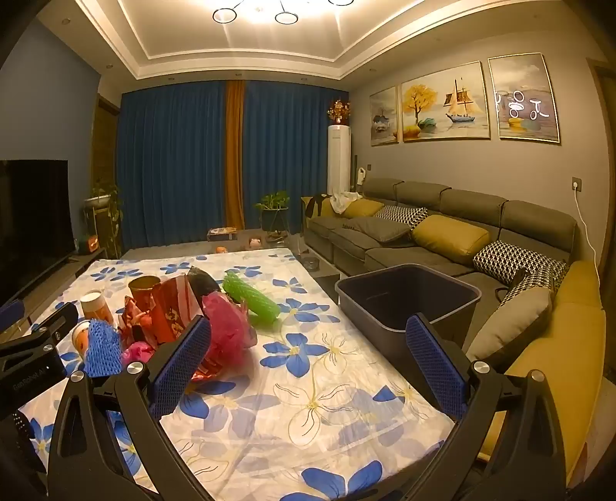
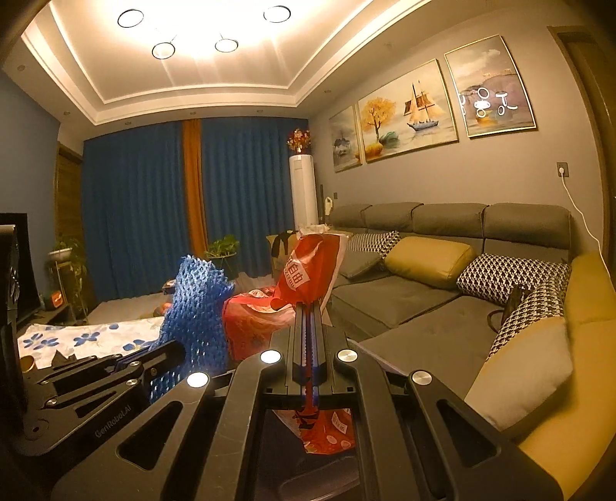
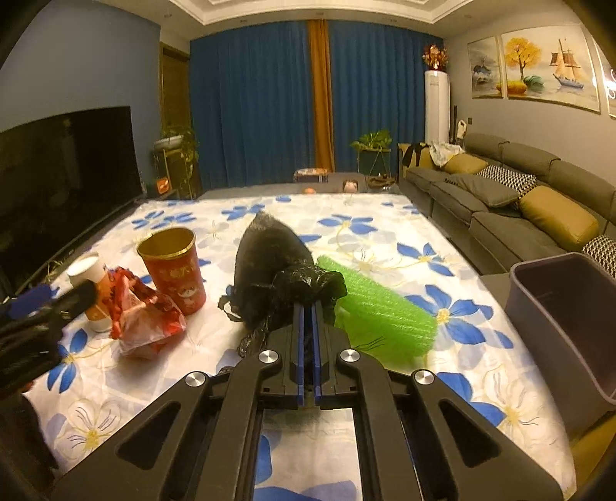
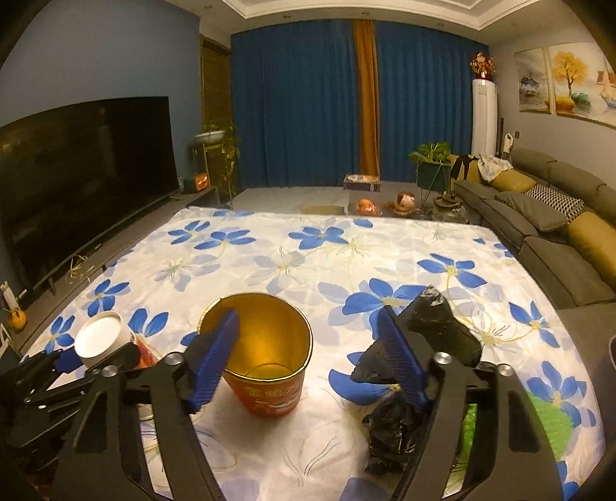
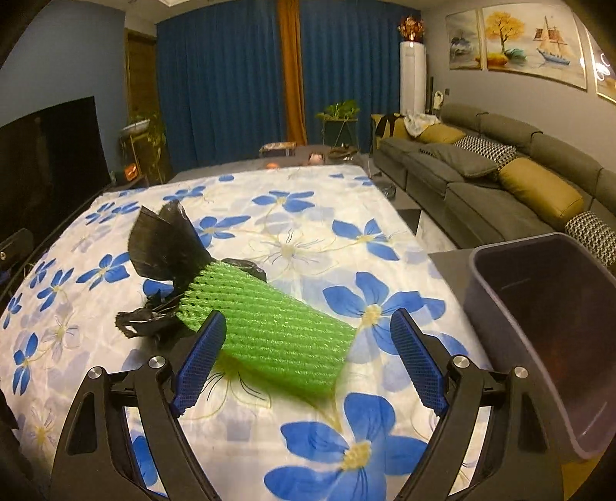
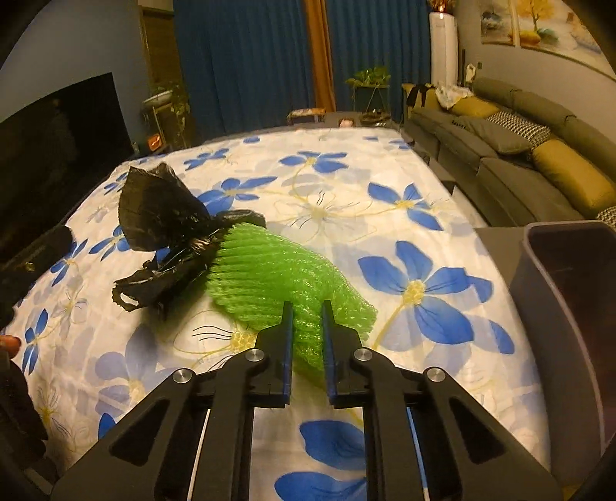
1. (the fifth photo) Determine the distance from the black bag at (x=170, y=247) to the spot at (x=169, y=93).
~11.6 feet.
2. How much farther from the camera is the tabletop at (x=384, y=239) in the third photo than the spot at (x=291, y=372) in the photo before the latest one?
0.8 feet.
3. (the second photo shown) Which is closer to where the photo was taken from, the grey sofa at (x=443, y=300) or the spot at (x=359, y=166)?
The grey sofa at (x=443, y=300).
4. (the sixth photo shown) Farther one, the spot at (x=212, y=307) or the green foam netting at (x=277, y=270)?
The spot at (x=212, y=307).
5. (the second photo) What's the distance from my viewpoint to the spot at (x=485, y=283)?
~3.2 feet.
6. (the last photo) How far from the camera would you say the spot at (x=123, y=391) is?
~0.4 feet.
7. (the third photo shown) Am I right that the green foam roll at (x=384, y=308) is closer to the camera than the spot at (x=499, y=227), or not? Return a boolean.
True
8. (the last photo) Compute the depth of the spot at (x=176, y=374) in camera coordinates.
~0.2 feet.
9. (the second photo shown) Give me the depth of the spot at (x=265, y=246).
~11.7 feet.
